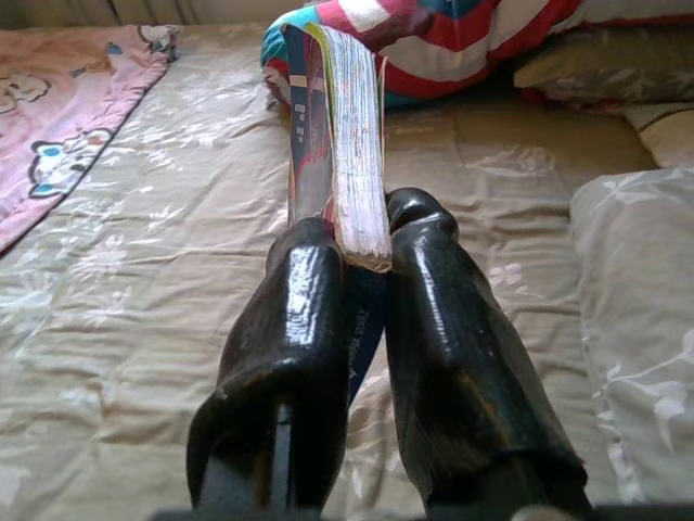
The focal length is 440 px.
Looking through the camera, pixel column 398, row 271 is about 75 millimeters away.
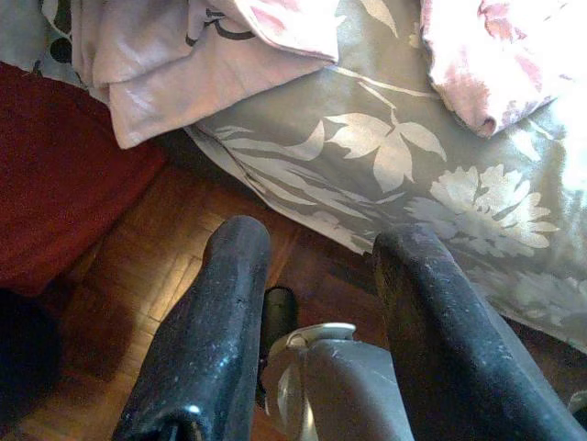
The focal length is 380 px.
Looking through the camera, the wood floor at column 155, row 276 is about 633 millimeters away.
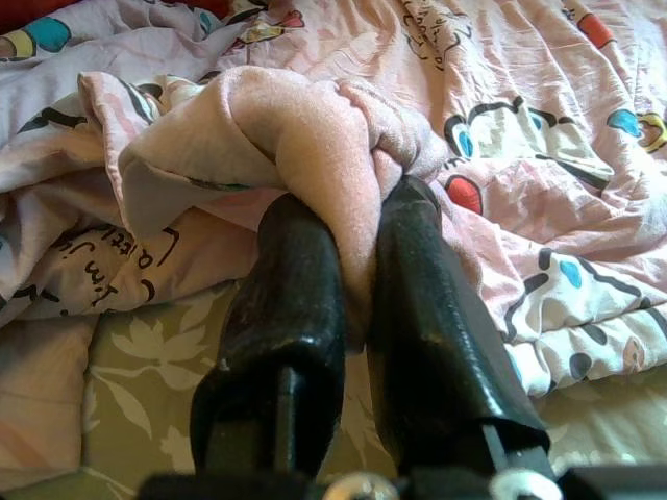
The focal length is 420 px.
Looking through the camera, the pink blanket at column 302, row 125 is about 71 millimeters away.
